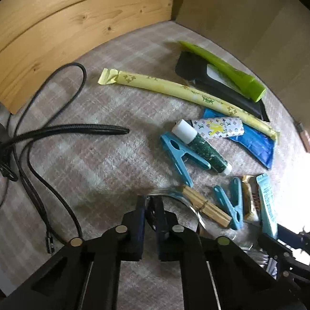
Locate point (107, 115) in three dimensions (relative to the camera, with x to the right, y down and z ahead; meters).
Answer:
(-0.051, -0.043, 0.150)

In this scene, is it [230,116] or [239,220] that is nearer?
[239,220]

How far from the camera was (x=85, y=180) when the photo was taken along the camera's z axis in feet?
0.425

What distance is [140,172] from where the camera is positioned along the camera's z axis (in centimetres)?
13.8

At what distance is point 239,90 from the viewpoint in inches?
6.47

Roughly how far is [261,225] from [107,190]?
183 millimetres

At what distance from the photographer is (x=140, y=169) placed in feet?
0.455

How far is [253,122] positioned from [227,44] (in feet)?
0.636

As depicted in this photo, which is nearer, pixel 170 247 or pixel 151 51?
pixel 170 247

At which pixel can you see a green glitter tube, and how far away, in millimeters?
(203,147), 134 millimeters

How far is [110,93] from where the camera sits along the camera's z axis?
157 millimetres

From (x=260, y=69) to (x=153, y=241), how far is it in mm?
353

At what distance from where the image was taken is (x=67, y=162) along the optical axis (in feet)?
0.433

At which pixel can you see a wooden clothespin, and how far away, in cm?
(205, 208), 12.2 cm

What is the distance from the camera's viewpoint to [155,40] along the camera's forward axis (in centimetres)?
19.9

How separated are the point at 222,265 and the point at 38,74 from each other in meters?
0.279

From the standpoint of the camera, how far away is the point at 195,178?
14.5 centimetres

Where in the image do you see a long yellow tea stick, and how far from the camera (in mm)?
(177,85), 153 mm

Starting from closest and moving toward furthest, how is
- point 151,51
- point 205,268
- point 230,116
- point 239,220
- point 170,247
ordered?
point 205,268 → point 170,247 → point 239,220 → point 230,116 → point 151,51

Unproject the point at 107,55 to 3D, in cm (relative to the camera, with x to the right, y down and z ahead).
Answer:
(-7.0, -15.1, 17.8)
